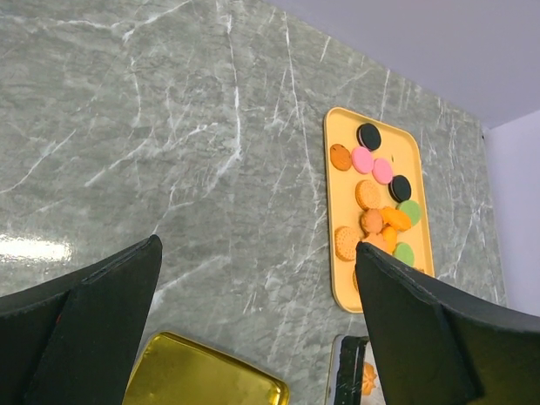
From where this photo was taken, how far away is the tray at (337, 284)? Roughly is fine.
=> About 46 centimetres
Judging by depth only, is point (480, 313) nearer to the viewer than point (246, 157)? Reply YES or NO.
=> YES
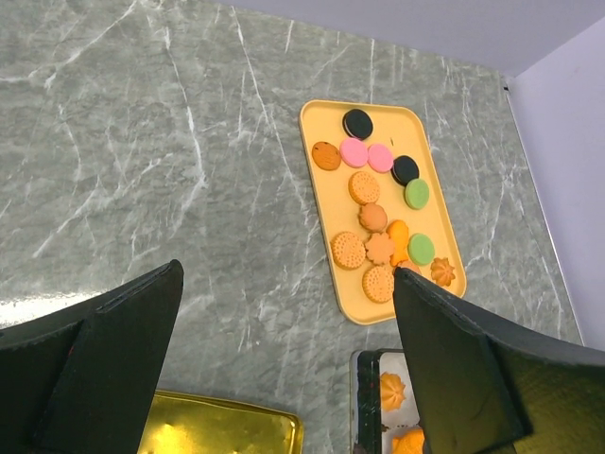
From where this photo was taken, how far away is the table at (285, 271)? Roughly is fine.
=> About 44 centimetres
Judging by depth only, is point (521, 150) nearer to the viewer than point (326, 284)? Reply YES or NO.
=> NO
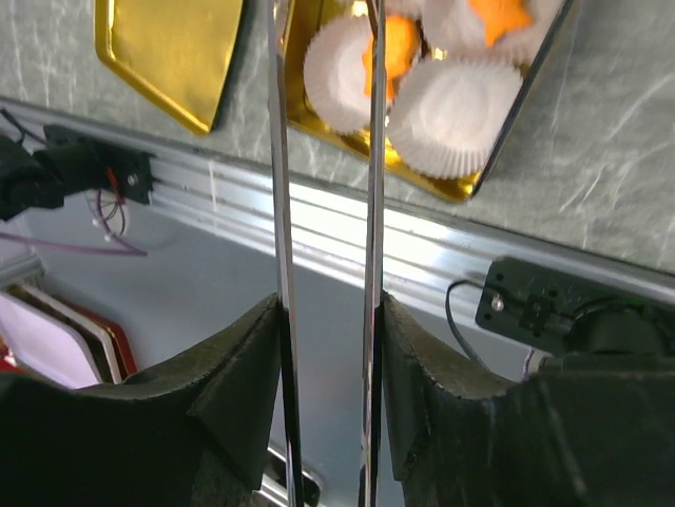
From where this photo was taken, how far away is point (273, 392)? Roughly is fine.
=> About 13 centimetres
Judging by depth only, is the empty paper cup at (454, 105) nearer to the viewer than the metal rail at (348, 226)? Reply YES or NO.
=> YES
